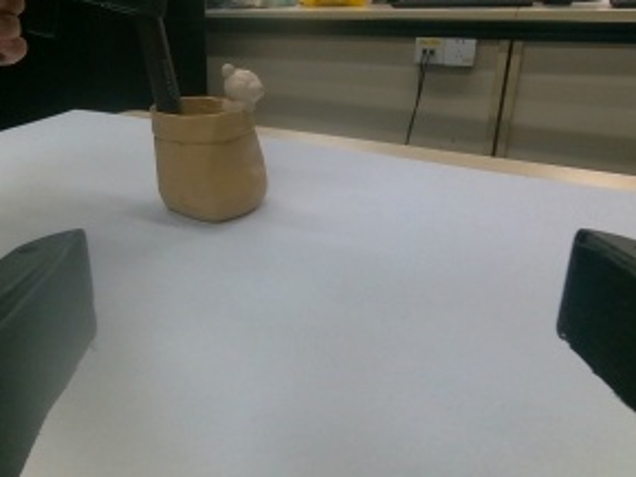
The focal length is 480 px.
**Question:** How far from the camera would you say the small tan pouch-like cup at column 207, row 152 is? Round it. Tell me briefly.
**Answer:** Looks like 13 in.

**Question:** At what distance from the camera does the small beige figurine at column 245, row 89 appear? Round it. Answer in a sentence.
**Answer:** I'd say 13 in.

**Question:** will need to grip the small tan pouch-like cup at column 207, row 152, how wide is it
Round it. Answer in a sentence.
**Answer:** That'd be about 3 in.

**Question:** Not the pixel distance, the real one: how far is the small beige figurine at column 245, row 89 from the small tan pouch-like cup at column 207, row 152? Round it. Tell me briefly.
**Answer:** 2 in or so.

